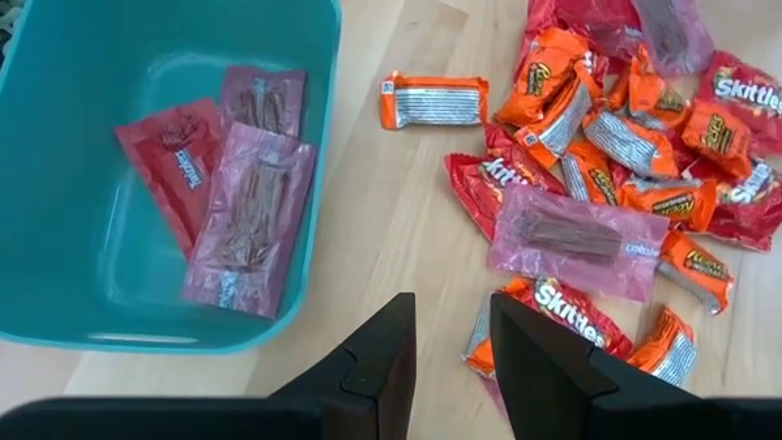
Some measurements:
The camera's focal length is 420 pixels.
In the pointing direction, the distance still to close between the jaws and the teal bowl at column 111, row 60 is 0.171 m.
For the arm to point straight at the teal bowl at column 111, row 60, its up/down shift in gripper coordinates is 0.070 m up.
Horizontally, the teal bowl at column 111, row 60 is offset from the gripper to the left.
